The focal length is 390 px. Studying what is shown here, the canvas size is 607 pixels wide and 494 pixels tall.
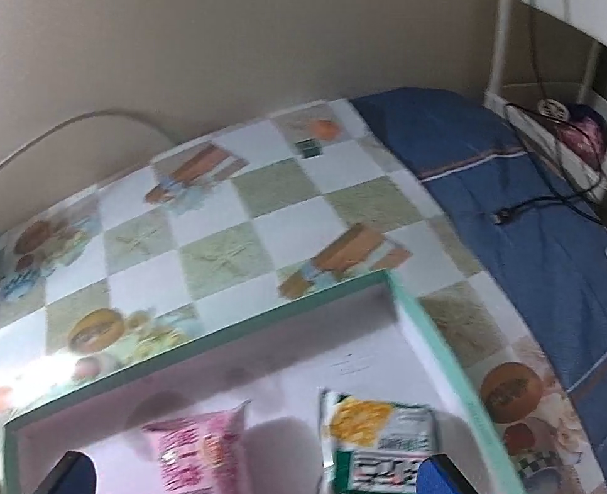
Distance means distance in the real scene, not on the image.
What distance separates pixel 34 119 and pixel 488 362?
45.8 centimetres

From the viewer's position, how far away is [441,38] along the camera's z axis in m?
0.455

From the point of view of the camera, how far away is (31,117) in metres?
0.312

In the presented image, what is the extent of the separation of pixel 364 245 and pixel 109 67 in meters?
0.299

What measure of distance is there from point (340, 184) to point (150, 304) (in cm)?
19.5

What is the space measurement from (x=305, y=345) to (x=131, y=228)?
0.675 feet

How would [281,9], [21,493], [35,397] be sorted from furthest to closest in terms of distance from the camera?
[281,9] > [35,397] > [21,493]

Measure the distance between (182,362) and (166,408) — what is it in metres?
0.033

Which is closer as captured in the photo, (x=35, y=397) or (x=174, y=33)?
(x=35, y=397)

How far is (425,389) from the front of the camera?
0.225 metres

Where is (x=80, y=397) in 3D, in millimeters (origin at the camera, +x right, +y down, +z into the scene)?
(-145, 93, 207)

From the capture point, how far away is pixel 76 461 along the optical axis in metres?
0.077

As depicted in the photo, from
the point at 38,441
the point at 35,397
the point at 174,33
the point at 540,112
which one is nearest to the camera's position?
the point at 38,441

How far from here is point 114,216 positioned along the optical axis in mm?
353

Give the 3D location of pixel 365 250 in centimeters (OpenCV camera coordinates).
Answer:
(4.8, 0.2, 30.0)

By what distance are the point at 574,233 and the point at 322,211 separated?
25.2 cm

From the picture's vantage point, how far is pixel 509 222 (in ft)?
1.051

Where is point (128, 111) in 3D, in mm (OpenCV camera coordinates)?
(-176, -154, 365)

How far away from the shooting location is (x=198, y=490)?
15.6 centimetres

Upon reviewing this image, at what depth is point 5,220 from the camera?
360 millimetres

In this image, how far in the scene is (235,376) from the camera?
23.7cm

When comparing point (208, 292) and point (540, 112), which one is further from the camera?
point (540, 112)

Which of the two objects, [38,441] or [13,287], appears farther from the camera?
[13,287]
